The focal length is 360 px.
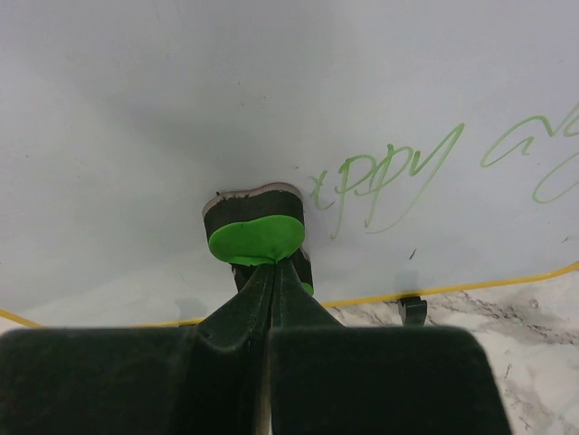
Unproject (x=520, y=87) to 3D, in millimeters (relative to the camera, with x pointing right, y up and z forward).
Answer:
(67, 39, 103)

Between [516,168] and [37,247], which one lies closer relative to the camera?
[516,168]

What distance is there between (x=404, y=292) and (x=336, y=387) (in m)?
0.21

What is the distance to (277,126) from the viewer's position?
0.12 meters

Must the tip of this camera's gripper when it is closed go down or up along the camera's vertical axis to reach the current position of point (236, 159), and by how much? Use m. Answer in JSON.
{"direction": "up", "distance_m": 0.041}

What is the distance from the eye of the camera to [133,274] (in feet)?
0.62

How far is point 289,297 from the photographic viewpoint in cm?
10.0

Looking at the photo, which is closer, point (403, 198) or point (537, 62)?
point (537, 62)

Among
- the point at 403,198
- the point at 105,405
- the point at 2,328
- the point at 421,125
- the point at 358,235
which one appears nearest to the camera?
the point at 105,405

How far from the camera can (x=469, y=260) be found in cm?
19.4

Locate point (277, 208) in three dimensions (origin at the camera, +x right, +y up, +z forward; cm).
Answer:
(-0.5, 0.4, 13.0)

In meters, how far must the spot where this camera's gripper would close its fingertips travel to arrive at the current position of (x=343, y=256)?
0.05

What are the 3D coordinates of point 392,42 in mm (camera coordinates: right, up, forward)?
(26, 46, 93)

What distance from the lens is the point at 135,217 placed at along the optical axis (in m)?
0.15

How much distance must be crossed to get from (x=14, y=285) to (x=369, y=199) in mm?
190

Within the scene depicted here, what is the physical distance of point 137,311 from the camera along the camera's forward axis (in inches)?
8.93

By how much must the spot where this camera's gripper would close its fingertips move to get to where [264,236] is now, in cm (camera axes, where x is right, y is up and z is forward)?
(-0.4, 1.3, -1.6)

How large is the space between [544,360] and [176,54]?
289mm

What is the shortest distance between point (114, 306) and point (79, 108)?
0.499ft

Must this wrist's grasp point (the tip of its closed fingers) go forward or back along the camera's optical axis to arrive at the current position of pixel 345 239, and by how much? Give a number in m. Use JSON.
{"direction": "forward", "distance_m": 0.020}

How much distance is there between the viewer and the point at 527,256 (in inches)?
7.64

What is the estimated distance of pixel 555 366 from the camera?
242mm

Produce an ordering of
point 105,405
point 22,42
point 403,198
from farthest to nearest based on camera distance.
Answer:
point 403,198 > point 22,42 > point 105,405

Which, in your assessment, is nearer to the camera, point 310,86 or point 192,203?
point 310,86

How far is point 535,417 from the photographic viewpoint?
9.74 inches

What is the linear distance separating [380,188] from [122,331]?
11.9 centimetres

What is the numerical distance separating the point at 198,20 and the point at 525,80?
9.2 centimetres
